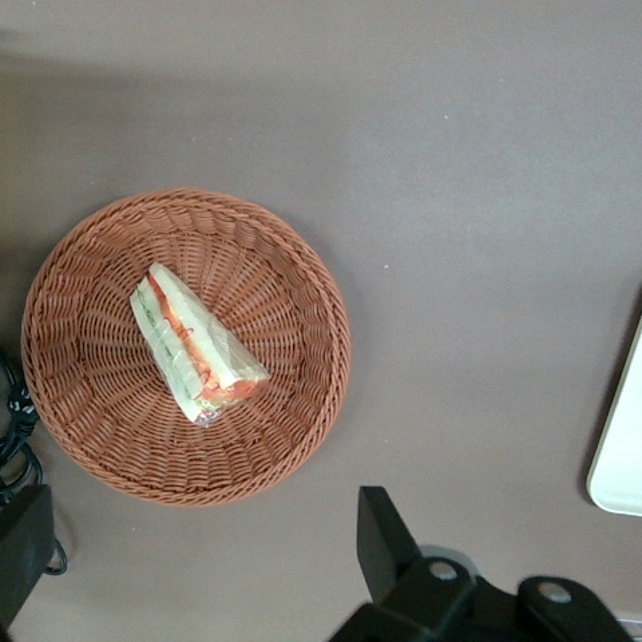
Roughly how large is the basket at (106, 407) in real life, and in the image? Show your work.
Real size: about 29.1 cm
Edge pixels: (23, 347), (349, 347)
Size in pixels = 349 - 23 = 326 px
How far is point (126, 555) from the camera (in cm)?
57.3
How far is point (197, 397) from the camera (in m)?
0.392
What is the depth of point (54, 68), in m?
0.456
